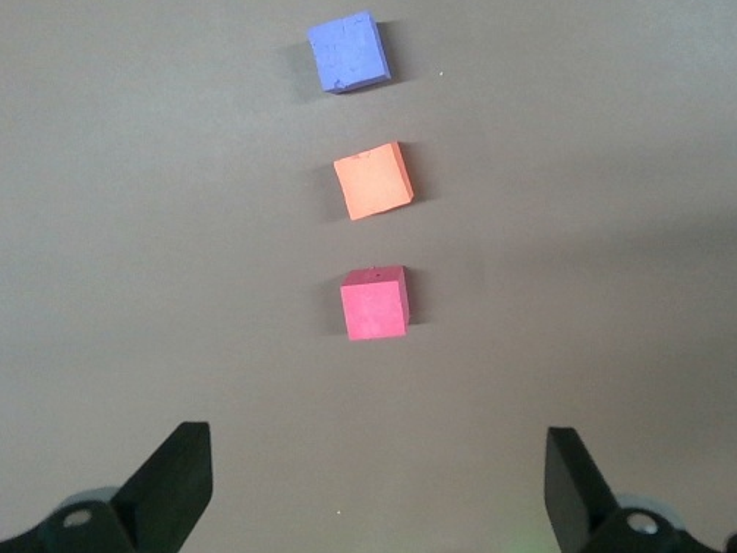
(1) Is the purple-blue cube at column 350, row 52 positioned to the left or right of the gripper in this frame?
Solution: Left, as far as I can tell.
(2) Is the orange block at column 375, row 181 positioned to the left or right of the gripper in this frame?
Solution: Left, as far as I can tell.
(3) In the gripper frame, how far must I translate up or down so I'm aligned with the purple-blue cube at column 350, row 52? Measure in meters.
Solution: The gripper should go 0.208 meters up.
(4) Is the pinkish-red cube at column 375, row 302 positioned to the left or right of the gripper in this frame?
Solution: Left, as far as I can tell.
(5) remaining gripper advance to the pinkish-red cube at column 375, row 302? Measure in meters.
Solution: About 0.413 meters, forward only.
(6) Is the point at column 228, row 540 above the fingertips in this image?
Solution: No.
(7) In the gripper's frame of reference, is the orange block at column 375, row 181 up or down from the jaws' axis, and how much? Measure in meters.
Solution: Move 0.089 meters up.
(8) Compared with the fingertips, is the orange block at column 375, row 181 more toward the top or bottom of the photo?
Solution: The orange block at column 375, row 181 is closer to the top edge than the fingertips.
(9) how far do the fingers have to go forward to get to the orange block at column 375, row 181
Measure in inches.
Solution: Close to 16.2 inches.
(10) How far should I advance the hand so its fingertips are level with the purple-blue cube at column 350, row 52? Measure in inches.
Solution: Close to 15.1 inches.
